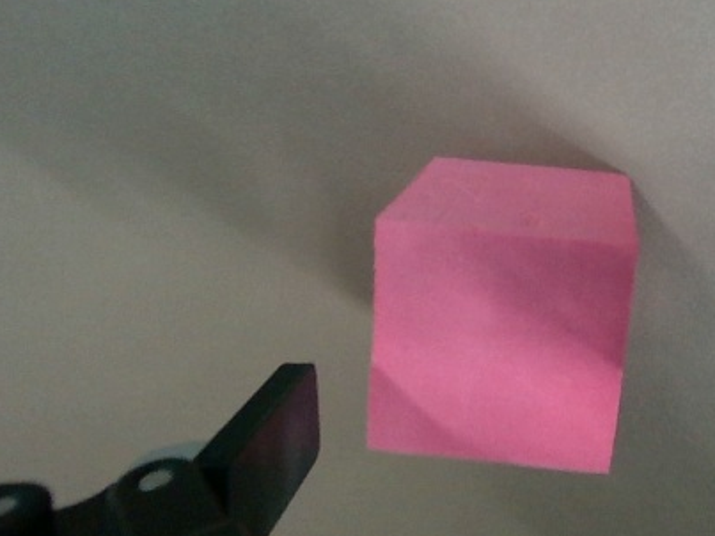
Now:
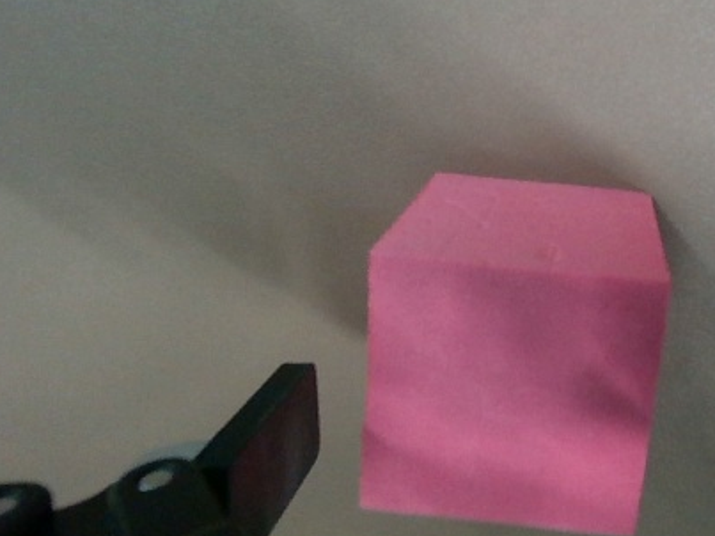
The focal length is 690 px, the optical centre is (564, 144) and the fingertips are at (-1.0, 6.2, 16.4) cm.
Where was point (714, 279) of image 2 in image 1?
[686, 253]
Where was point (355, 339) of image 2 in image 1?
[358, 306]
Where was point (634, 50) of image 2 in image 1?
[612, 45]
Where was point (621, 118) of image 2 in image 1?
[602, 106]
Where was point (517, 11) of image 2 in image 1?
[507, 10]
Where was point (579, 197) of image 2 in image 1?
[563, 177]
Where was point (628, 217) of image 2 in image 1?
[607, 194]
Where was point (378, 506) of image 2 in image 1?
[384, 447]
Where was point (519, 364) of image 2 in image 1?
[506, 319]
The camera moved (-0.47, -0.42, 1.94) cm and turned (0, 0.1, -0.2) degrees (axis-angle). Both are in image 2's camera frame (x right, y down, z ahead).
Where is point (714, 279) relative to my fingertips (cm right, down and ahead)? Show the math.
Match in image 1: (686, 253)
Lens distortion: small
Corrected for the turn = (686, 253) rotated by (0, -0.1, 0.2) degrees = (684, 253)
Shift in x = 684 − 714 = -30 px
Pixels from centre = 684 − 564 = 120 px
Depth = (focal length × move right − pixels from centre × move ahead) / shift = (690 × (-0.47) − 120 × 1.94) / (-30) = (-324.3 − 232.8) / (-30) = -557.1 / (-30) = 18.6 cm
Right of the camera = (x − centre x) × depth / focal length = (714 − 564) × 18.6 / 690 = 4.0 cm
Down from the camera = (y − centre y) × depth / focal length = (279 − 144) × 18.6 / 690 = 3.6 cm
From the fingertips = (right, down, depth) − fingertips = (4.0, 3.6, 18.6) − (-1.0, 6.2, 16.4) = (5.0, -2.6, 2.2) cm
Would the fingertips close on that exact spot? no
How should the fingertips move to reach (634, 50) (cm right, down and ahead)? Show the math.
Match in image 1: (612, 45)
Lens distortion: small
Corrected for the turn = (612, 45) rotated by (0, -0.1, 0.2) degrees = (611, 45)
Shift in x = 611 − 634 = -23 px
Pixels from centre = 611 − 564 = 47 px
Depth = (focal length × move right − pixels from centre × move ahead) / shift = (690 × (-0.47) − 47 × 1.94) / (-23) = (-324.3 − 91.18) / (-23) = -415.48 / (-23) = 18.1 cm
Right of the camera = (x − centre x) × depth / focal length = (634 − 564) × 18.1 / 690 = 1.8 cm
Down from the camera = (y − centre y) × depth / focal length = (50 − 144) × 18.1 / 690 = -2.5 cm
From the fingertips = (right, down, depth) − fingertips = (1.8, -2.5, 18.1) − (-1.0, 6.2, 16.4) = (2.8, -8.7, 1.7) cm
Would the fingertips close on that exact spot? no
